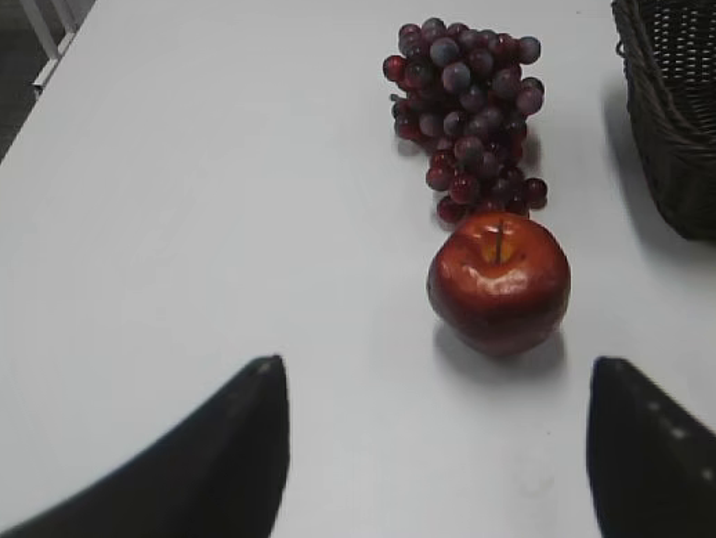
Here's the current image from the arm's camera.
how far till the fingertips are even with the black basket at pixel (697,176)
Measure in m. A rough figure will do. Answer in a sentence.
The forward offset of the black basket from the gripper's fingertips along the gripper's axis is 0.24 m.
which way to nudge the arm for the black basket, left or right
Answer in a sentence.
For alignment with the black basket, the direction of travel is right.
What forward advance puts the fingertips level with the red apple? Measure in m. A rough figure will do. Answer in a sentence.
In the gripper's forward direction, the gap from the tips to the red apple measures 0.18 m.
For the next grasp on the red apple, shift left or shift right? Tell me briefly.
The red apple is positioned to the gripper's right.
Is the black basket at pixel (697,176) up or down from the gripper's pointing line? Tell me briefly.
Move the gripper down.
